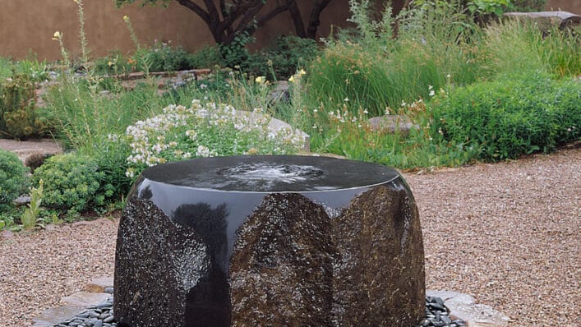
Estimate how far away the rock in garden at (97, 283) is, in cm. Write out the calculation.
Edge pixels: (85, 284), (113, 285)
Physical size ~ 13.2 cm
Size in pixels = sqrt((113 - 85)**2 + (285 - 284)**2) = 28 px
Focal length ~ 810 px
Distance = focal length * physical size / size in pixels = 810 * 13.2 / 28 = 381.9 cm
